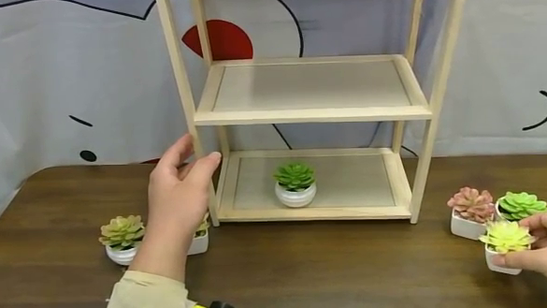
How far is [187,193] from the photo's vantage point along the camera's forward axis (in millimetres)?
476

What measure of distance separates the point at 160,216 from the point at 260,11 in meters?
0.353

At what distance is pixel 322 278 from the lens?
60.9 centimetres

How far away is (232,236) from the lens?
2.226 ft

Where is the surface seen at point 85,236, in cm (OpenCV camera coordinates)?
(-28.5, 13.9, 70.1)

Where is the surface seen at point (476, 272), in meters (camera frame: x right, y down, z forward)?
(0.274, 0.177, 0.606)

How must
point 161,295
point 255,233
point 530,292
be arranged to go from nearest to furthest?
1. point 161,295
2. point 530,292
3. point 255,233

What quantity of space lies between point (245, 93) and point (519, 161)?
538 mm

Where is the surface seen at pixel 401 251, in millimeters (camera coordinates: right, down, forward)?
(181, 153, 642)

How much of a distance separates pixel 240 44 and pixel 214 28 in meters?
0.044

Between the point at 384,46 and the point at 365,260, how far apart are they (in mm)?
349

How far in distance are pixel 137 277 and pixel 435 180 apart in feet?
1.777

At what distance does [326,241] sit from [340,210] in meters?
0.054

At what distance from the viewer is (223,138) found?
2.596ft

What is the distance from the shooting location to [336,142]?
0.813m

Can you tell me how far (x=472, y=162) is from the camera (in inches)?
32.47

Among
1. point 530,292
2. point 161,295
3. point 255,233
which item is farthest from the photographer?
point 255,233

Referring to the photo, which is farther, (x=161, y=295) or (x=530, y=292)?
(x=530, y=292)

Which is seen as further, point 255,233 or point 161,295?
point 255,233

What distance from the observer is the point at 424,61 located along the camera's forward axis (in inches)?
26.04

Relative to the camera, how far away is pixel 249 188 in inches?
28.95

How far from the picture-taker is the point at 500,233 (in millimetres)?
555
